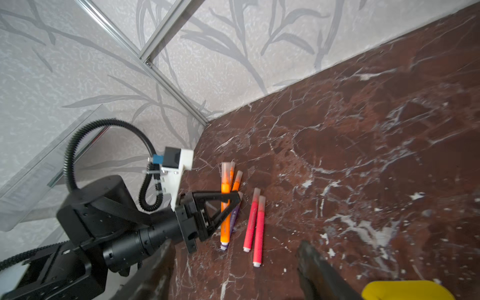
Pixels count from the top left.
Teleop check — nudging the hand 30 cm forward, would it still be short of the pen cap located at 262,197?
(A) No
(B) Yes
A

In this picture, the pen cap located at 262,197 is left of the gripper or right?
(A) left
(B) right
B

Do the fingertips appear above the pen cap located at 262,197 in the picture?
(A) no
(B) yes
A

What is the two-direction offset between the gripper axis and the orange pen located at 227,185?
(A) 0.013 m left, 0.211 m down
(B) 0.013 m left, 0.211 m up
A

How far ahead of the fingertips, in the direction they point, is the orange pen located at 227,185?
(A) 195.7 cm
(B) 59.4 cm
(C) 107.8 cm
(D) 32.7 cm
D

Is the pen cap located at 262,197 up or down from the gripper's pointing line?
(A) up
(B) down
B

